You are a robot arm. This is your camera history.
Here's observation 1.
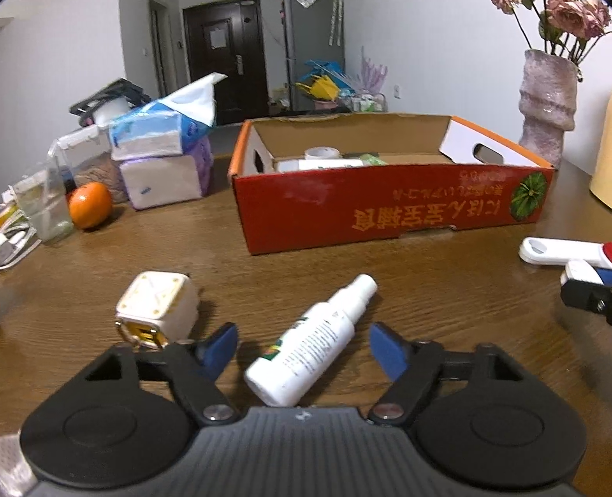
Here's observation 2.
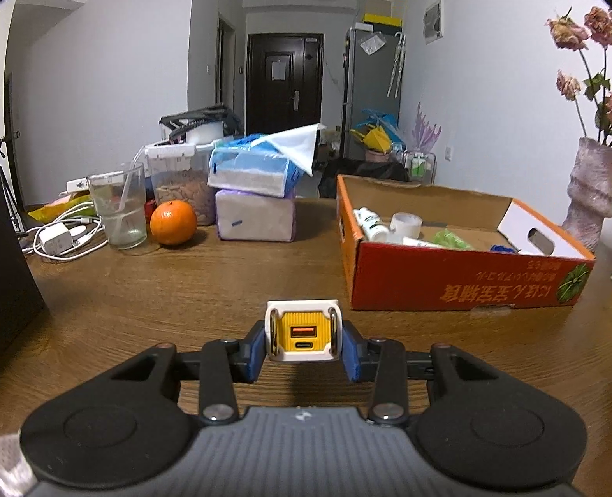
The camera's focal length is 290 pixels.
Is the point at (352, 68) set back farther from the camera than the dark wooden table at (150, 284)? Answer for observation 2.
Yes.
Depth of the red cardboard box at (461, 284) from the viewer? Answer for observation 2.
The red cardboard box at (461, 284) has a depth from the camera of 243mm.
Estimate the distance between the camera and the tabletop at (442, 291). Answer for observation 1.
Along the camera's viewing axis, the tabletop at (442, 291) is 194mm out.
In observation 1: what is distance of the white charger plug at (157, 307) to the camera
The distance between the lens and the white charger plug at (157, 307) is 152mm.
